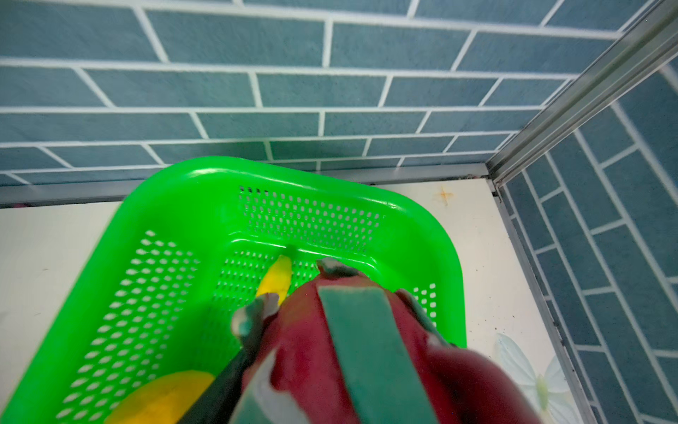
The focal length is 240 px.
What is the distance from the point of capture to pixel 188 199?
0.197 m

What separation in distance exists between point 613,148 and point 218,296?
0.470 metres

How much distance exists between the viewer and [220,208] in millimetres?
224

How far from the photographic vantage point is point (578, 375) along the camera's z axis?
327mm

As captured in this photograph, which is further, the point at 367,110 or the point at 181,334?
the point at 367,110

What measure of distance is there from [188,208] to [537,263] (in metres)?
0.472

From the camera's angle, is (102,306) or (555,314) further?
(555,314)

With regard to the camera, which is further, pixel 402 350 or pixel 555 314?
pixel 555 314

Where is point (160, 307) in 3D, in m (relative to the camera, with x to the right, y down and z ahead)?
(-0.152, 0.066, 0.196)

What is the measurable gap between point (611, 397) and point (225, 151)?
0.553m

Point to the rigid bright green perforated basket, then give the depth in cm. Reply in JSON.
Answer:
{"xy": [220, 172], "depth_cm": 19.2}

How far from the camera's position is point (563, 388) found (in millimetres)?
272

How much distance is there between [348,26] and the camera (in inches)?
7.28

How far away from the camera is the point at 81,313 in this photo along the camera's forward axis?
0.138 meters

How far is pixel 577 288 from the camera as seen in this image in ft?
1.065

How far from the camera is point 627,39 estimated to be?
22.9 cm

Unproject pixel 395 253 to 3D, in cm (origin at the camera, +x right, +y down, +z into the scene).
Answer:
(5.3, 3.2, 25.0)

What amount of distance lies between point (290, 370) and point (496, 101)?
1.103 feet

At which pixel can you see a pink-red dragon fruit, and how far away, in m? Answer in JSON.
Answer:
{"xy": [304, 359], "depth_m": 0.061}
